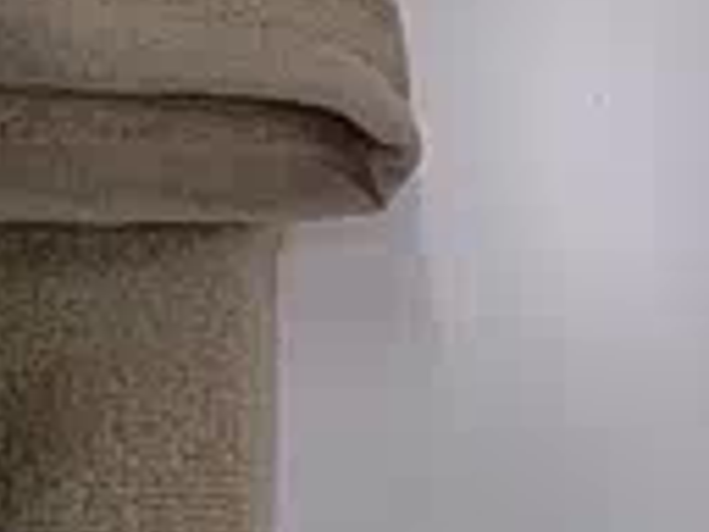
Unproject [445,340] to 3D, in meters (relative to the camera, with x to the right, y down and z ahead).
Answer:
(0.020, 0.016, 0.261)

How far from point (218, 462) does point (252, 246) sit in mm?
45

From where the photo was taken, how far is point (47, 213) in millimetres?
224

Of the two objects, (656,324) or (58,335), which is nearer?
(58,335)

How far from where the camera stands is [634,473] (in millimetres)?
265

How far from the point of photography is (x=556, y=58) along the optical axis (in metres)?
0.312

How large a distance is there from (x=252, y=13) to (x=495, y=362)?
0.091 meters

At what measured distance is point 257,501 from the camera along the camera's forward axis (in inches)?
8.72

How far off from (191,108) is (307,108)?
2.3cm

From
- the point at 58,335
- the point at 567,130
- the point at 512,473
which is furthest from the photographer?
the point at 567,130

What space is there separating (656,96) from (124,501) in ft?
0.606

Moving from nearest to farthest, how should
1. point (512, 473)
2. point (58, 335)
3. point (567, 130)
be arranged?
point (58, 335) < point (512, 473) < point (567, 130)

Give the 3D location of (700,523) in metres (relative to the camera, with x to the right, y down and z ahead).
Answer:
(0.077, 0.057, 0.268)

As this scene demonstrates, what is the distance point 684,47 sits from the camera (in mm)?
334

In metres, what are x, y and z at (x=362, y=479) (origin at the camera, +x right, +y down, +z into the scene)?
(0.002, 0.042, 0.239)

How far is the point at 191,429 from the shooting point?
0.219 m

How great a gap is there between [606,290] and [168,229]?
0.358 feet

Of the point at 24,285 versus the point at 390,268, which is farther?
the point at 390,268

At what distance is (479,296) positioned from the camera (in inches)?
10.60

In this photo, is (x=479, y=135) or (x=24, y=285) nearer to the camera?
(x=24, y=285)

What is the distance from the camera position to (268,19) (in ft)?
0.789

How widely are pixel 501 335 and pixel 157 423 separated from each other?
0.085 metres

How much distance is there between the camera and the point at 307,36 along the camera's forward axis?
239mm
